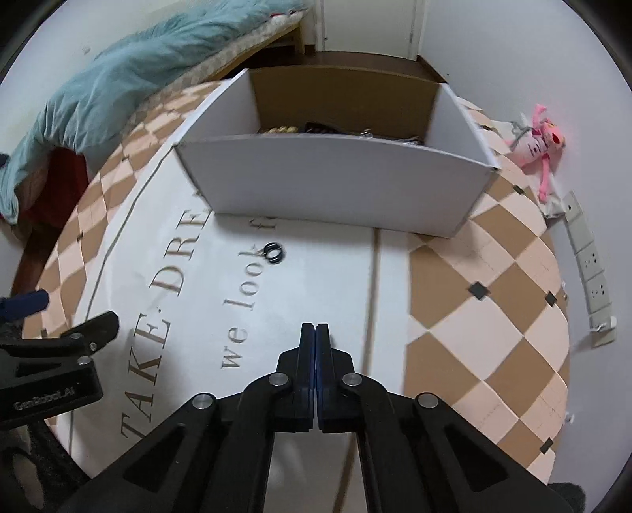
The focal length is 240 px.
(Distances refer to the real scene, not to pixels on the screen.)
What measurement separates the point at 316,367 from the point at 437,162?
10.9 centimetres

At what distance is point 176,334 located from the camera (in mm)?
134

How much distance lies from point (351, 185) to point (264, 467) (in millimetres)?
131

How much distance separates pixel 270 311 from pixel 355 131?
18.4cm

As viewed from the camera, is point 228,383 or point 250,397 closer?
point 250,397

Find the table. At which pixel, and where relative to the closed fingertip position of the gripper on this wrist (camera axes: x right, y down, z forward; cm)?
[494,316], offset (12.1, -0.4, 0.0)

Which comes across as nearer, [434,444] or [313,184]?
[434,444]

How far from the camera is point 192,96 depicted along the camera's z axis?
0.296 m

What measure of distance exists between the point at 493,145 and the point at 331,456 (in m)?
0.349

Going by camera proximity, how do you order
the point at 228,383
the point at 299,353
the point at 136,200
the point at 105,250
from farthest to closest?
the point at 136,200 → the point at 105,250 → the point at 228,383 → the point at 299,353

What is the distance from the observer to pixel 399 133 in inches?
7.81

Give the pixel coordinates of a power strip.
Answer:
(589,261)

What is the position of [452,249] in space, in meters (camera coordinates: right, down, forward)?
(0.098, -0.014, 0.152)

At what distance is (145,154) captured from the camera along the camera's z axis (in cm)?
22.7

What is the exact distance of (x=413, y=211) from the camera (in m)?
0.139

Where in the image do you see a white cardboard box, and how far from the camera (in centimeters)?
(336, 186), 13.0 centimeters

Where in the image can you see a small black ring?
(273, 253)

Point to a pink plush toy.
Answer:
(537, 146)

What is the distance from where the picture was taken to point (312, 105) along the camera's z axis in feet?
0.618

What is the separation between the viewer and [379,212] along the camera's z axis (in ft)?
0.478

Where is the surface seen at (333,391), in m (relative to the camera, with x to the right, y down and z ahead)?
(0.007, 0.041, 0.074)

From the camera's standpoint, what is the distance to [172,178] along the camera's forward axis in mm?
198
